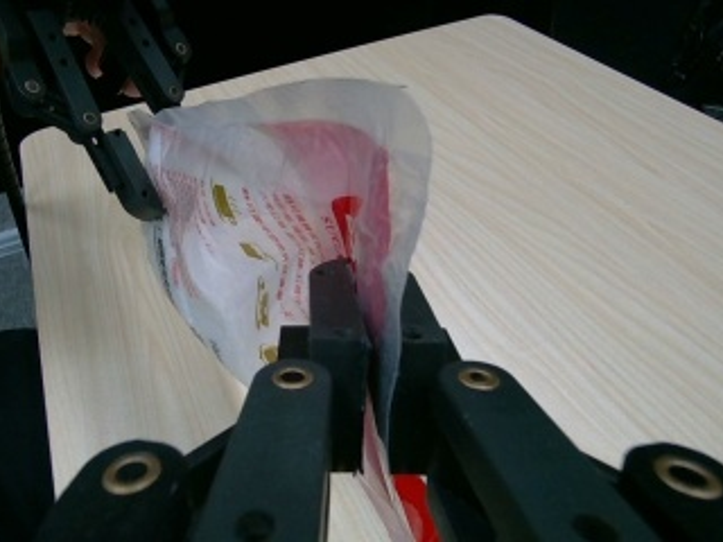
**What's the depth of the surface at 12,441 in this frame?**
Close to 32.8 cm.

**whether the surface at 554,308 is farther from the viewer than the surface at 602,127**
no

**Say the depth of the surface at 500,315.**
Roughly 32.4 cm from the viewpoint.

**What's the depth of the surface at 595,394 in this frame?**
29.0 cm, roughly.

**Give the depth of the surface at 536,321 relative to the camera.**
32.2 cm, roughly.

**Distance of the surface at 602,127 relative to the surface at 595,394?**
About 28.3 cm apart.

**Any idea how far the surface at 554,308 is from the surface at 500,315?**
They're about 3.6 cm apart.

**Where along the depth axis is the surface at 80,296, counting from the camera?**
Approximately 32.2 cm.

